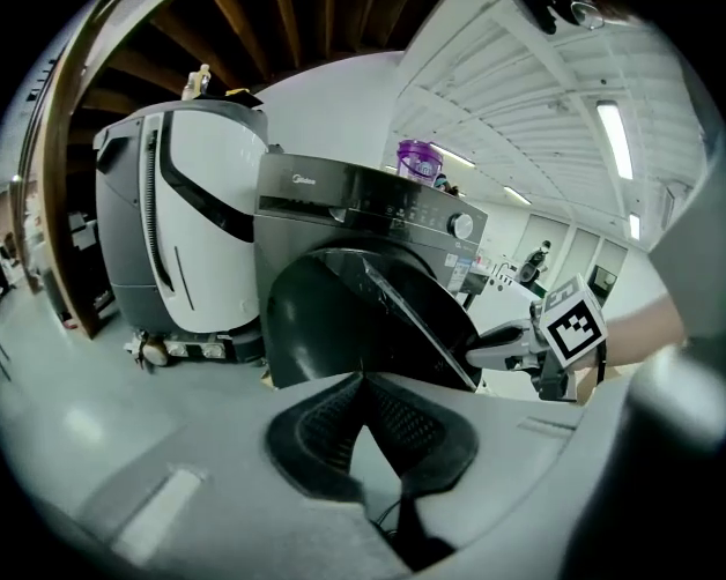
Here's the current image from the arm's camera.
For this image, determine the depth of pixel (256, 343).
[A] 0.41 m
[B] 0.25 m
[C] 0.69 m
[D] 0.15 m
C

i need the depth for pixel (382, 150)
[A] 3.63 m
[B] 0.81 m
[C] 1.71 m
[D] 0.38 m
C

What is the depth value of pixel (487, 149)?
[A] 2.43 m
[B] 1.35 m
A

In terms of distance to the camera, which is greater: pixel (454, 171) or pixel (324, 140)?
[A] pixel (454, 171)
[B] pixel (324, 140)
A

Work out how far pixel (395, 210) is from the camera's viewpoint.
[A] 0.21 m
[B] 0.36 m
[C] 0.62 m
B

Depth estimate for pixel (323, 247), please.
[A] 0.77 m
[B] 1.57 m
[C] 0.38 m
C

Distance from pixel (395, 210) to pixel (382, 150)?
[A] 1.99 m
[B] 3.45 m
[C] 6.00 m
[D] 10.43 m
A

